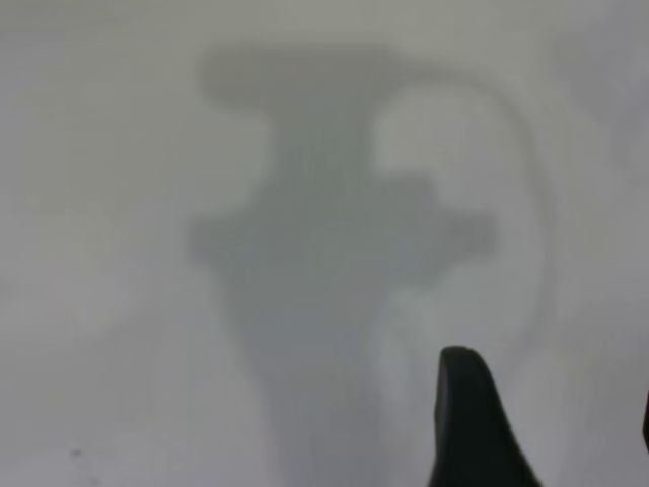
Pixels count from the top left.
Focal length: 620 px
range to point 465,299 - 0.338 metres
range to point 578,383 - 0.349 metres
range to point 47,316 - 0.335 metres
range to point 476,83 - 0.313 metres
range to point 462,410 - 0.102 metres
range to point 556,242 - 0.332 metres
